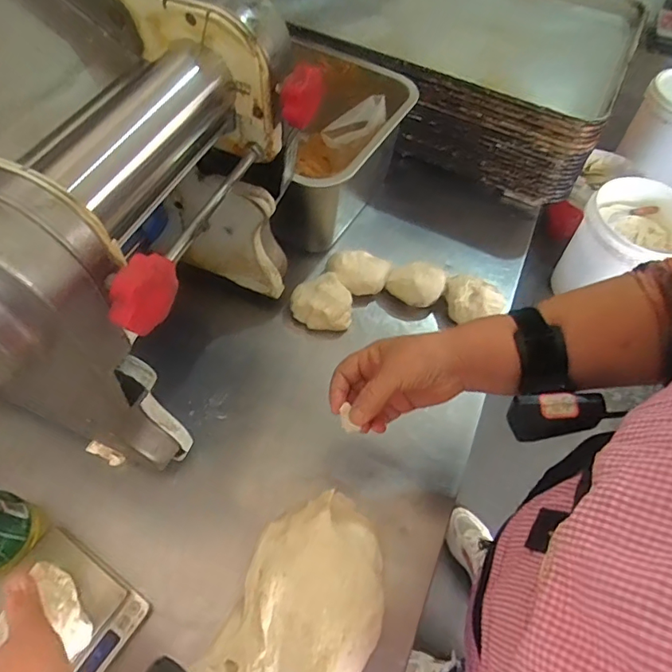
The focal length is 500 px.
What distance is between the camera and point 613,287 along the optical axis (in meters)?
0.401

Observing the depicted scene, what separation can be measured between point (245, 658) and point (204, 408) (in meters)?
0.252

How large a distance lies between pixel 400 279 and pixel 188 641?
17.36 inches

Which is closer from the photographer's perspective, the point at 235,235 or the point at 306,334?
the point at 235,235

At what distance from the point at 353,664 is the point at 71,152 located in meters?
0.500

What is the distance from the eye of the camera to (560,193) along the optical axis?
744 millimetres

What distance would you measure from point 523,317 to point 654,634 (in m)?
0.255

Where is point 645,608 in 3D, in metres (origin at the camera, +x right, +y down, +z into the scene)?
(0.131, 0.115, 0.220)

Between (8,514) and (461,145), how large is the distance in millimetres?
717

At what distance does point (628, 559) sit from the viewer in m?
0.239

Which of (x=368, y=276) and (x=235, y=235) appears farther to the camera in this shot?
(x=368, y=276)

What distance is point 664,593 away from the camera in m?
0.218

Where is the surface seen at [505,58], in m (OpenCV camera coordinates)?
(0.330, -0.542, 0.959)

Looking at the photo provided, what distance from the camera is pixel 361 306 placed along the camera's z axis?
651 millimetres

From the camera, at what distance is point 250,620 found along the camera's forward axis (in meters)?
0.429

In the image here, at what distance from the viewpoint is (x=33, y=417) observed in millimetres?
546

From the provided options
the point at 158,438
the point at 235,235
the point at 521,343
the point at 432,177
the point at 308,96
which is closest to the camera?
the point at 308,96

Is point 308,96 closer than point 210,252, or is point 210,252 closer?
point 308,96

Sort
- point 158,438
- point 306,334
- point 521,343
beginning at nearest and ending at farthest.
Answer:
point 521,343, point 158,438, point 306,334

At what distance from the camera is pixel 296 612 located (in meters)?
0.428

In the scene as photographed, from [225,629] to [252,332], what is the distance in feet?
1.064

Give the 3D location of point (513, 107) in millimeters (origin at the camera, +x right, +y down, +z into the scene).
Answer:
(239, -308, 663)

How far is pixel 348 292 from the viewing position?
63.3 cm
